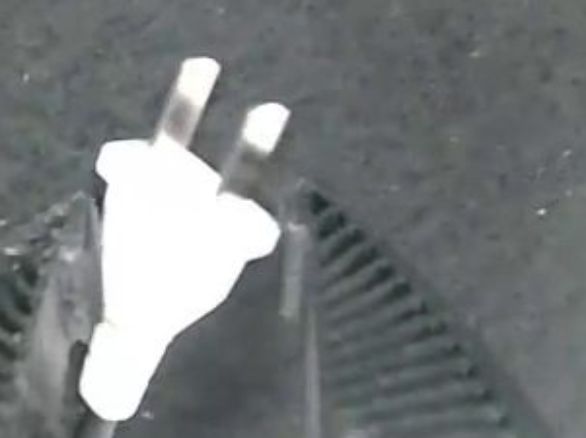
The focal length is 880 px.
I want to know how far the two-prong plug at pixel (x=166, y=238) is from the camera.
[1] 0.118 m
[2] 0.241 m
1
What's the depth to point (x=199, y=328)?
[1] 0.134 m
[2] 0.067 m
1
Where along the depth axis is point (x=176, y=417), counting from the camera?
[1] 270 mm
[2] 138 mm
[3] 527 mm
2
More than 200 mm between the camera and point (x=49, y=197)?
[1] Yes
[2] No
2
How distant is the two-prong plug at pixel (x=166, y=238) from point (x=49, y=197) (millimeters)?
17 mm
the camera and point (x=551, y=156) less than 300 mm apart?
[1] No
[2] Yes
2
